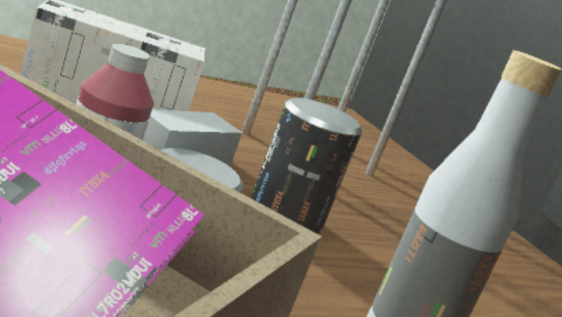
Operator: How far away from the viewer does the spot at [70, 19] sit?
Robot: about 27 in
Operator: I wonder if the bottle at pixel [453, 240] is further away from the camera than the can at pixel [307, 162]. True or false?
Robot: false
Operator: What's the camera's distance to the spot at [521, 100]?
Robot: about 17 in
Operator: In this picture, how far from the camera is the spot at [336, 314]?
Robot: about 21 in
Operator: Which one is deeper in the image, the spot at [93, 50] or the spot at [17, 294]?
Robot: the spot at [93, 50]
Operator: How far is the spot at [491, 218] from where the picture was taken?
Robot: about 17 in
Operator: Tell me how far it is between the can at pixel [307, 162] and the spot at [70, 19].
Robot: about 11 in
Operator: What is the depth value of the spot at [267, 261]?
Robot: about 16 in
